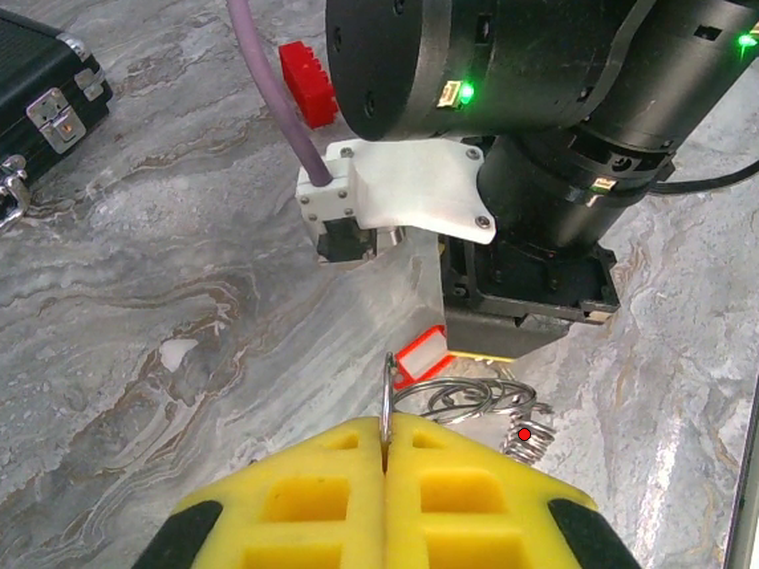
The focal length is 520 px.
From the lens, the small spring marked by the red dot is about 27.0 cm away.
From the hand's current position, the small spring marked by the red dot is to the right.
